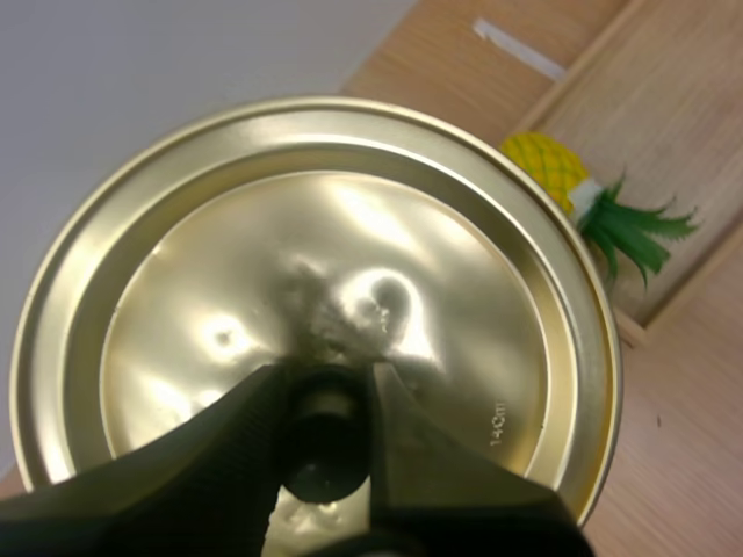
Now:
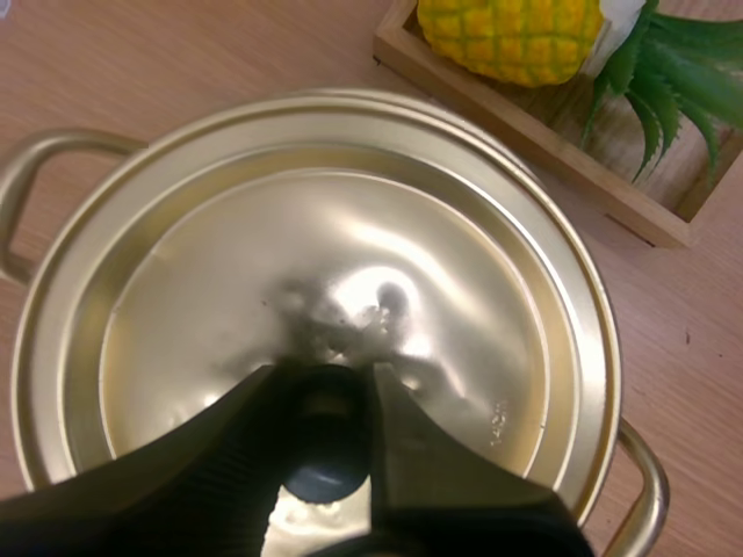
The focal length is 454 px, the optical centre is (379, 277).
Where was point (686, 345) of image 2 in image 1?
[658, 427]
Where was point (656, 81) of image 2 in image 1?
[605, 237]
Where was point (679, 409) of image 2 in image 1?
[651, 478]
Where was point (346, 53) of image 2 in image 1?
hidden
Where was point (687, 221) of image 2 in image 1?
[646, 329]
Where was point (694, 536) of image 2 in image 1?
out of view
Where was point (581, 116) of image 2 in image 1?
hidden
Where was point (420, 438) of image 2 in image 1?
on the gripper
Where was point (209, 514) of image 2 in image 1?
on the gripper
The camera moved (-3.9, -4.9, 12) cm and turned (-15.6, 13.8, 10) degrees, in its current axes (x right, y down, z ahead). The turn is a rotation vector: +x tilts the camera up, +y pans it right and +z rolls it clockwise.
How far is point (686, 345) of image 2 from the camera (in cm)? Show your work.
Match in image 1: (658, 427)
Lens distortion: small
Corrected for the turn = (658, 427) rotated by (15.6, -13.8, -10) degrees = (526, 255)
Shift in x = 526 - 686 = -160 px
Pixels from centre = 526 - 379 = 147 px
Depth = (focal length * move right - pixels from centre * move ahead) / shift = (454 * (-3.9) - 147 * 12) / (-160) = (-1770.6 - 1764) / (-160) = -3534.6 / (-160) = 22.1 cm
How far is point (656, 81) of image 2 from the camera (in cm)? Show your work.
Match in image 1: (605, 237)
Lens distortion: small
Corrected for the turn = (605, 237) rotated by (15.6, -13.8, -10) degrees = (471, 85)
Shift in x = 471 - 656 = -185 px
Pixels from centre = 471 - 379 = 92 px
Depth = (focal length * move right - pixels from centre * move ahead) / shift = (454 * (-3.9) - 92 * 12) / (-185) = (-1770.6 - 1104) / (-185) = -2874.6 / (-185) = 15.5 cm
